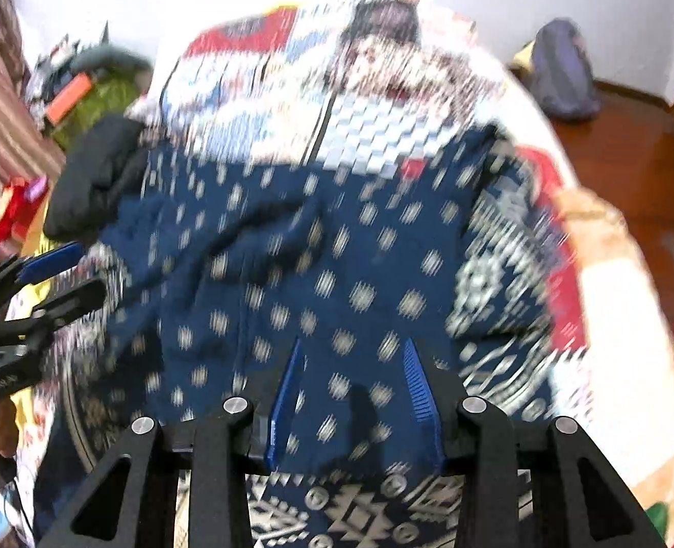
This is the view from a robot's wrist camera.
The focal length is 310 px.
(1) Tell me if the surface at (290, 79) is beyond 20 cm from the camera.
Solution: Yes.
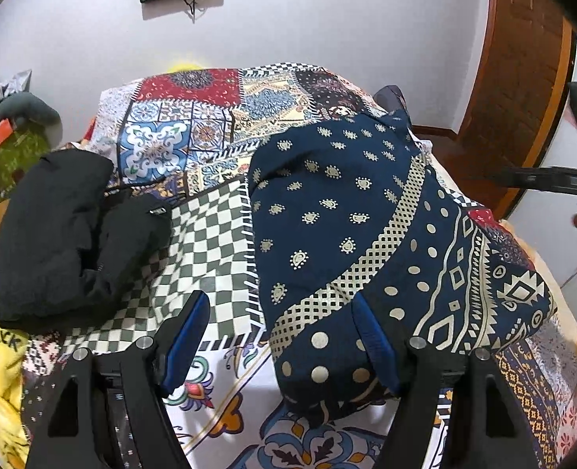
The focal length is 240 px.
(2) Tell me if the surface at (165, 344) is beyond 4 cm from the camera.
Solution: Yes.
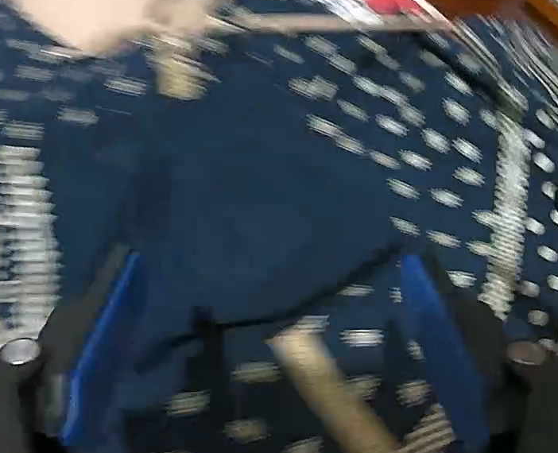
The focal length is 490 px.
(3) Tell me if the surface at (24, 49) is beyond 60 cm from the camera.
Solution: No.
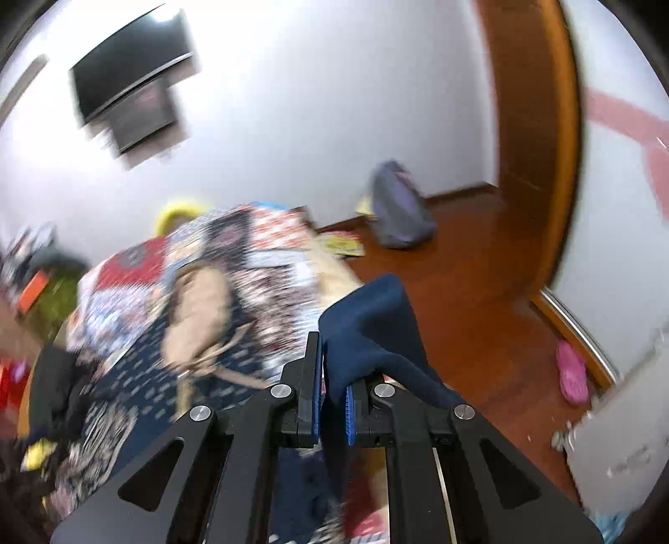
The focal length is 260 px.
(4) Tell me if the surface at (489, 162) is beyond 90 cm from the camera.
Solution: Yes.
